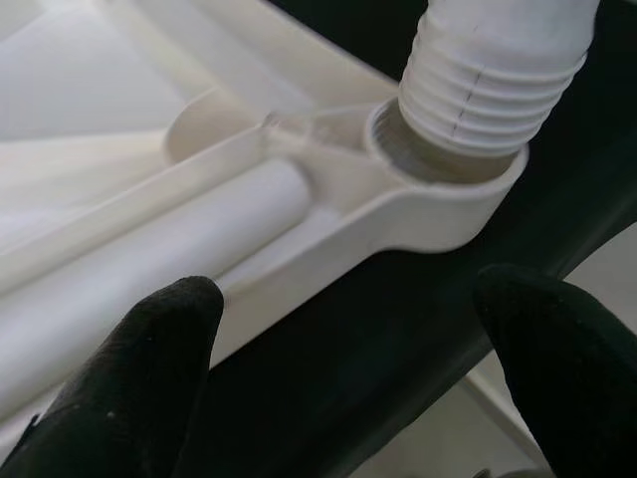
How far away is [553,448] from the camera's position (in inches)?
2.84

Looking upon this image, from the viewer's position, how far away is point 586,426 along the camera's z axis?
66 mm

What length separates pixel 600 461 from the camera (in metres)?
0.07

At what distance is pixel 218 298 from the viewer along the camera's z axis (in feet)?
0.32

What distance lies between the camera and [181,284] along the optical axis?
0.09 metres

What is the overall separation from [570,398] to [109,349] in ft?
0.26

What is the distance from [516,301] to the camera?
86mm

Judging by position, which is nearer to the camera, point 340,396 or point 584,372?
point 584,372

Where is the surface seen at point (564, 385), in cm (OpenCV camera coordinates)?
(4.2, 2.6, 7.1)

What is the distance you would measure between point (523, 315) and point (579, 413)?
0.067 feet

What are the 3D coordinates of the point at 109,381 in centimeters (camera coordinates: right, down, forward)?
(-3.2, 2.1, 6.0)

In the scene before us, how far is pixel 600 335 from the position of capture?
0.07 metres

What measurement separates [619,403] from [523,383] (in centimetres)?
2.0

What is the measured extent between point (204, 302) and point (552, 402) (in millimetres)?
71

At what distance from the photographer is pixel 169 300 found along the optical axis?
81 mm

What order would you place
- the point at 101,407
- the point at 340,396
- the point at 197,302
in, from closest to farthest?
1. the point at 101,407
2. the point at 197,302
3. the point at 340,396

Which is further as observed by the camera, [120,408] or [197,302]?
[197,302]
